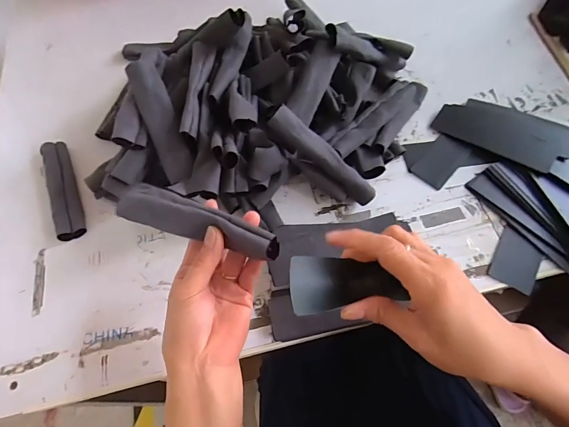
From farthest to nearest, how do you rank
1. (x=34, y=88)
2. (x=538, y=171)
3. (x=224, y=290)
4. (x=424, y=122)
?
(x=34, y=88)
(x=424, y=122)
(x=538, y=171)
(x=224, y=290)

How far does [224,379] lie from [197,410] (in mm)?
29

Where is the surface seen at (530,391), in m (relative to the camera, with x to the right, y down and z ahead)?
(0.167, 0.121, 0.245)

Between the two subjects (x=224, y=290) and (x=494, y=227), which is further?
(x=494, y=227)

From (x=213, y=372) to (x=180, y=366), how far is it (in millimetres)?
26

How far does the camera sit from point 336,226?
421 millimetres

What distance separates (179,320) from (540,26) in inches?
26.03

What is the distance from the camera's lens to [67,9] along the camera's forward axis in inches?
25.37

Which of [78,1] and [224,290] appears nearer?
[224,290]

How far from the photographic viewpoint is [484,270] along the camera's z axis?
15.66 inches

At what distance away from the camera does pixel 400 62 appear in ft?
1.75

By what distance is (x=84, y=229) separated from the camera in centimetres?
43.8

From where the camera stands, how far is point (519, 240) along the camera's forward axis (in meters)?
0.41

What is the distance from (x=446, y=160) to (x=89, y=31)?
0.62 metres

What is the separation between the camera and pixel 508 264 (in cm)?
40.1

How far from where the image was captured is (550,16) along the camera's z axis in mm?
556

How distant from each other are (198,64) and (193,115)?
0.239 ft

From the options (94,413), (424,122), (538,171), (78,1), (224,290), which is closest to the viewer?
(224,290)

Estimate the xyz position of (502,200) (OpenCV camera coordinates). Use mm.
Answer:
(262, -15, 433)

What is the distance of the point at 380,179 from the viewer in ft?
1.51

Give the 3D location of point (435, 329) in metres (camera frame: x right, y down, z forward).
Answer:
(0.105, 0.080, 0.249)

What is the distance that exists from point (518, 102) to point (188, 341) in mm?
526
